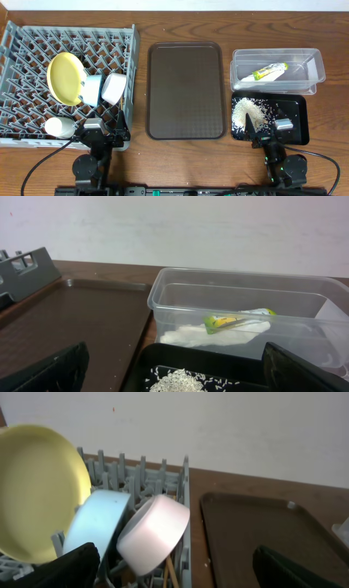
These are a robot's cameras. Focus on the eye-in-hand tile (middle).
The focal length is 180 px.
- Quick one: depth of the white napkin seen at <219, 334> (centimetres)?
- Roughly 30.2 centimetres.
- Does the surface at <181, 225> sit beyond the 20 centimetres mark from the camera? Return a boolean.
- True
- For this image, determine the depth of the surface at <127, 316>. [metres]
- 0.383 metres.
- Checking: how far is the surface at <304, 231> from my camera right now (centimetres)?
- It's about 50.0 centimetres away.
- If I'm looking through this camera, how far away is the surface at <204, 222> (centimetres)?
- 53.5 centimetres or so.
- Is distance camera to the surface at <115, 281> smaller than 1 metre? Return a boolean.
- True
